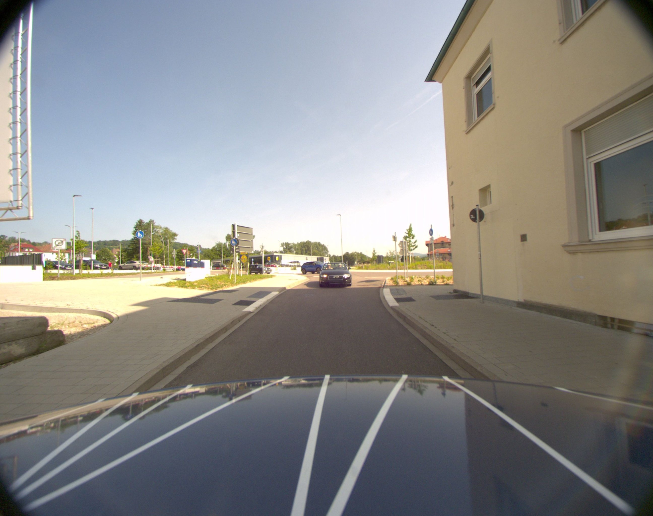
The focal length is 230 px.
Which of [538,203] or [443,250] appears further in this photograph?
[443,250]

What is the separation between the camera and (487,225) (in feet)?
21.8

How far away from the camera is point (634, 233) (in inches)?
162

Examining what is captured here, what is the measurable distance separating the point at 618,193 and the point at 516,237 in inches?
99.7

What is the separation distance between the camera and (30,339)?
3.72 meters

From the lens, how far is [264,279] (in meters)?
17.2

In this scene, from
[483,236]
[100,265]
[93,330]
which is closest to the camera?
[93,330]

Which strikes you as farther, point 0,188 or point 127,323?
point 127,323

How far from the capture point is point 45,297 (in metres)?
7.56

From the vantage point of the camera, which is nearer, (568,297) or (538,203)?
(568,297)

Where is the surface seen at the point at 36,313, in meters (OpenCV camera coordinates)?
(-7.70, 1.40, 6.06)

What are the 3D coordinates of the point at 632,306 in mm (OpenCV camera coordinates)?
(4690, 701, 3528)

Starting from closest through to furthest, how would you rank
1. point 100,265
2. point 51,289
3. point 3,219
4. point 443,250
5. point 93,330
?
point 3,219 < point 93,330 < point 51,289 < point 100,265 < point 443,250

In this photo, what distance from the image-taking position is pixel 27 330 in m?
3.71

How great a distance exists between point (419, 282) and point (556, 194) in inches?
372

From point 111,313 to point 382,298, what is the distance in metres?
8.92

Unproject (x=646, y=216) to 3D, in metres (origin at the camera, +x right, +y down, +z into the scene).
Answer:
(5.51, -0.77, 3.97)

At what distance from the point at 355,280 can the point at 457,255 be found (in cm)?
1024

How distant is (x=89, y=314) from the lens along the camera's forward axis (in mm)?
6168

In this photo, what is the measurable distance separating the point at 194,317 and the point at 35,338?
2.87m

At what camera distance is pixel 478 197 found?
22.9 feet

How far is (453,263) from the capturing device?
8.49m

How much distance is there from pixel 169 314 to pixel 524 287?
31.0ft
